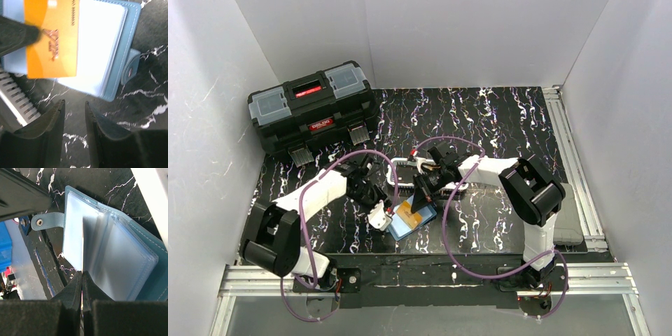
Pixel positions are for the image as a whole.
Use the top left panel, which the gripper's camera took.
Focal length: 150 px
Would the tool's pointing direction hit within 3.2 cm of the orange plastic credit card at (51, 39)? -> No.
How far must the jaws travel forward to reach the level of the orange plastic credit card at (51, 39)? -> About 2.1 in.
